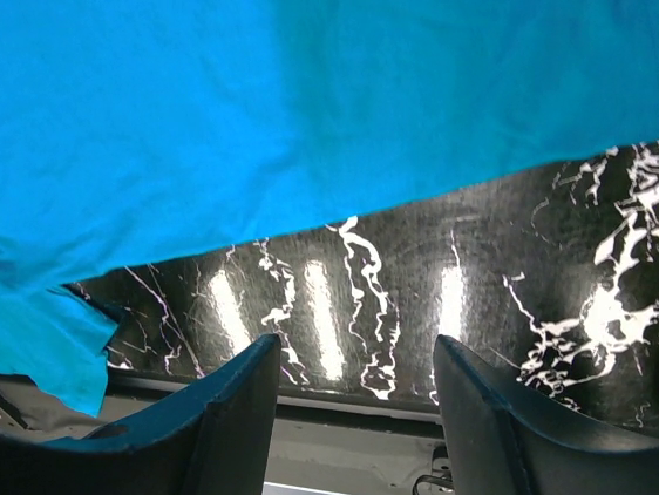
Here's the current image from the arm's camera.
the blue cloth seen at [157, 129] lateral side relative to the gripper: Left
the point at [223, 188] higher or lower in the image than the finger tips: Higher
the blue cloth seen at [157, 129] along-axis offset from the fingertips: 107mm
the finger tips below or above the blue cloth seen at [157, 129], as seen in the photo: Below
